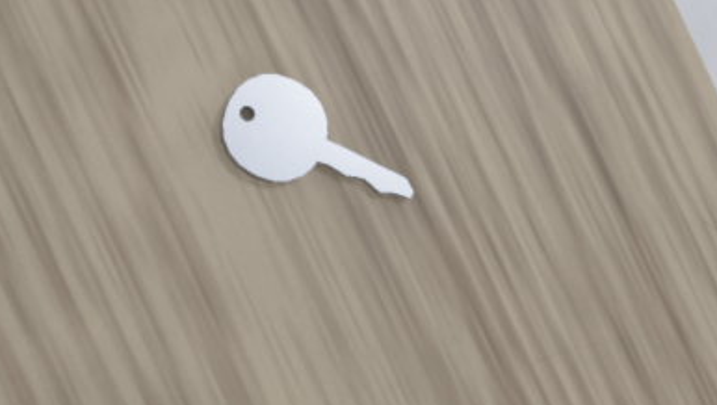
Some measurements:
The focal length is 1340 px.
### Tell me how far into the scene the key @ (292, 138) sits, measured from the camera. I need it in cm.
33.0 centimeters

### What's the camera depth reading for the point at (279, 112) (cm)?
33.0 centimeters

### Please estimate how far the point at (156, 396) lies from the key @ (292, 138). I need it in cm.
7.1 centimeters

### So how far away from us is the point at (2, 17) in this picture (cm)?
31.3 centimeters

